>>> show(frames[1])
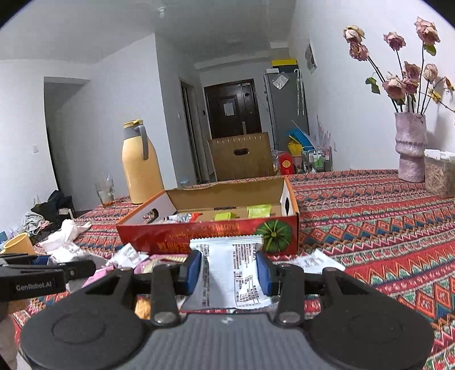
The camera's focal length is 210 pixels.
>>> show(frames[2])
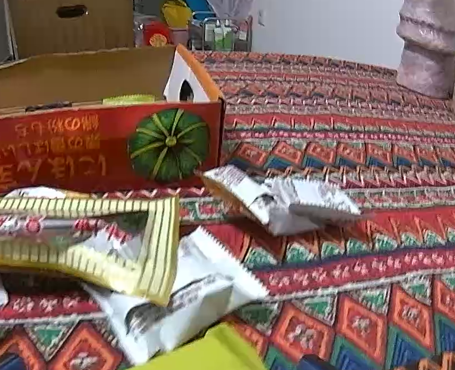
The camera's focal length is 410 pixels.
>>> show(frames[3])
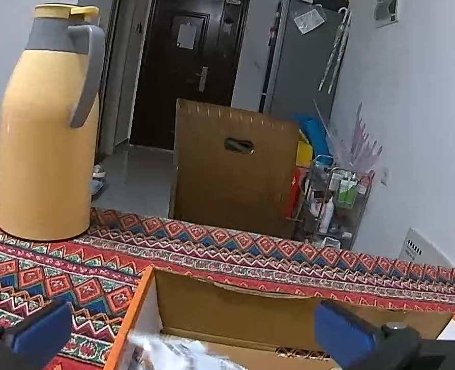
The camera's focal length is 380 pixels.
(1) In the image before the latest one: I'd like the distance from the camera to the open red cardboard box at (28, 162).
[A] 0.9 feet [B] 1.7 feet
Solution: A
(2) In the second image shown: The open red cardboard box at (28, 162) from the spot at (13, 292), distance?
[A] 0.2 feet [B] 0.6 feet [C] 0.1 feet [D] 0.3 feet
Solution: D
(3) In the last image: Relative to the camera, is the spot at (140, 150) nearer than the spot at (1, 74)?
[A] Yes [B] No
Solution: B
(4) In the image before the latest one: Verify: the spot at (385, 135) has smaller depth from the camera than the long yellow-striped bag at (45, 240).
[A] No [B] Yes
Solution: A
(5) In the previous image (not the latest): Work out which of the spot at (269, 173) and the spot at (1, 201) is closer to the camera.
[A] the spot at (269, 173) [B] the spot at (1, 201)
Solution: B
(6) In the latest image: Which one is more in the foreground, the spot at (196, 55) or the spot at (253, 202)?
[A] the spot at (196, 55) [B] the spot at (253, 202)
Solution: B
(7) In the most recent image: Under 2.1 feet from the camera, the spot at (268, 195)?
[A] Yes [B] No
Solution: B
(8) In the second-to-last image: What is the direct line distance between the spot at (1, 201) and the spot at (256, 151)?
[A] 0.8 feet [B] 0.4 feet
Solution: A
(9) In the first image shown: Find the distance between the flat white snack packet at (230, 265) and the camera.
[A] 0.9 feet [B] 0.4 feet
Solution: B
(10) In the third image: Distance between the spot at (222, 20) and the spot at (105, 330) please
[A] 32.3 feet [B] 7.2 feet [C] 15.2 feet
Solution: C
